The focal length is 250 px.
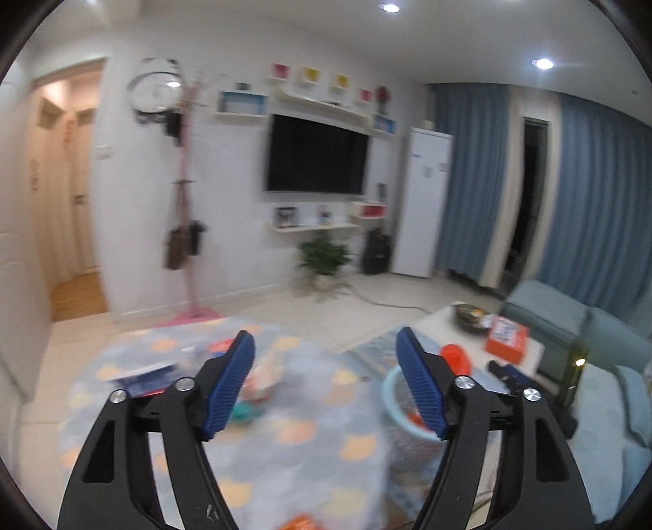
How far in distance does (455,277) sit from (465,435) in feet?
10.639

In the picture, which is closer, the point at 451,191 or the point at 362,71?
the point at 362,71

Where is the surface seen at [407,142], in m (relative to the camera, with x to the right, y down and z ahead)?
(0.975, -1.531, 2.610)

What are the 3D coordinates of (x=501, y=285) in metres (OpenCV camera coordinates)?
(2.246, 0.192, 2.645)

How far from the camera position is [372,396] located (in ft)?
1.295

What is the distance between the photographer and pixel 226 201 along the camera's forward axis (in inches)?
66.76

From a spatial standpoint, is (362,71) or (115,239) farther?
(362,71)

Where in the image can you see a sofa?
(550,314)

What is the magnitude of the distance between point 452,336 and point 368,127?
80.71 inches

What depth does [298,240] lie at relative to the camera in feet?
7.246

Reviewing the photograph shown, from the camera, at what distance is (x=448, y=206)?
2.634 m

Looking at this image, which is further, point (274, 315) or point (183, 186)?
point (274, 315)

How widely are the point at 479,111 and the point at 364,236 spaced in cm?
206.9

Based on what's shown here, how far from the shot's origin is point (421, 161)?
234.1 centimetres

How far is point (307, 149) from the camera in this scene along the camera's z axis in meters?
1.869

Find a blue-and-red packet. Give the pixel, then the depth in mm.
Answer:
(151,377), 302 mm

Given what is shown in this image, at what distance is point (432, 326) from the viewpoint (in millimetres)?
1191

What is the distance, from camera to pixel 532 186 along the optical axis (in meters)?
1.963

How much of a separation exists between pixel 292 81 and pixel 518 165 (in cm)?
235.2
